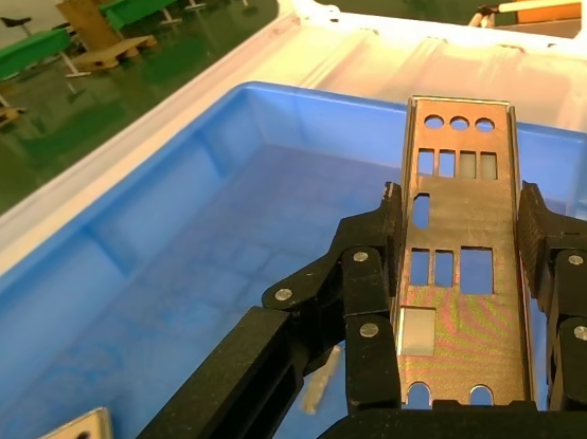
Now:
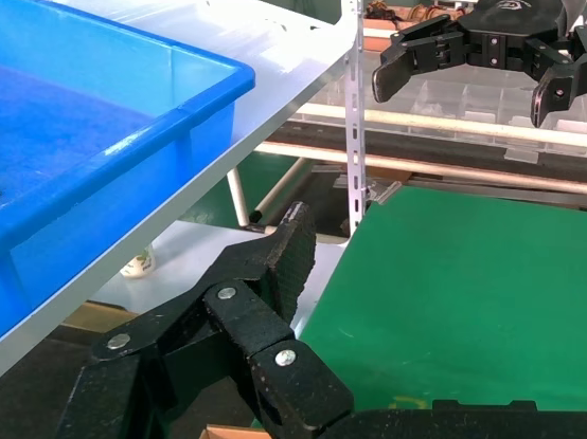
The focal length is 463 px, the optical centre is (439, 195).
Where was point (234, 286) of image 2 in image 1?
on the gripper
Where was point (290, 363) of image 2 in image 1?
on the gripper
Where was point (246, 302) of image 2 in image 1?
on the gripper
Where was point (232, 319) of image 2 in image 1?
on the gripper
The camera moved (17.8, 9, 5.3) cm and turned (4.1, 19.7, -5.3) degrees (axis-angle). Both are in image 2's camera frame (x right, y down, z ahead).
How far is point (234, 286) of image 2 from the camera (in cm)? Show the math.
In image 1: it moves with the camera, so can't triangulate
Estimated depth ≈ 11.1 cm
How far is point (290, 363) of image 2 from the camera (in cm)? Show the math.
In image 1: it moves with the camera, so can't triangulate
Estimated depth ≈ 8.8 cm
